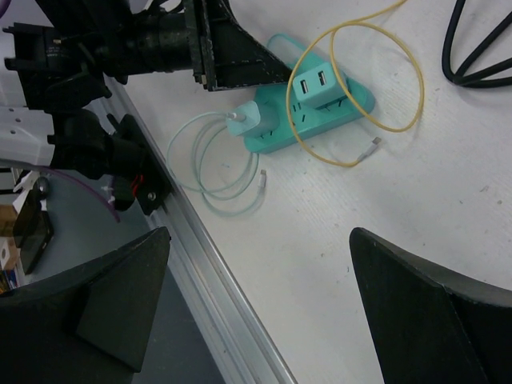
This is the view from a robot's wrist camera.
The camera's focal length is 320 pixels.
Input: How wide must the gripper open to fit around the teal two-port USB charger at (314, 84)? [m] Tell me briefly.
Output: Just about 0.041 m.
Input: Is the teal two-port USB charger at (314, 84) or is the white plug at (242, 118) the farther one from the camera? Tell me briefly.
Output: I'd go with the white plug.
